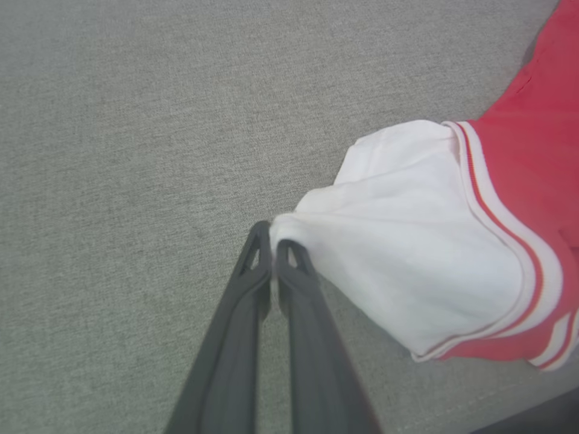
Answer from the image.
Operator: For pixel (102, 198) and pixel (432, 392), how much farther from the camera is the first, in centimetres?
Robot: 2.4
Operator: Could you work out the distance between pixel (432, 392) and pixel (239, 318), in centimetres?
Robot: 12.7
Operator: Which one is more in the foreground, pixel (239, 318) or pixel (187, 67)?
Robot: pixel (239, 318)
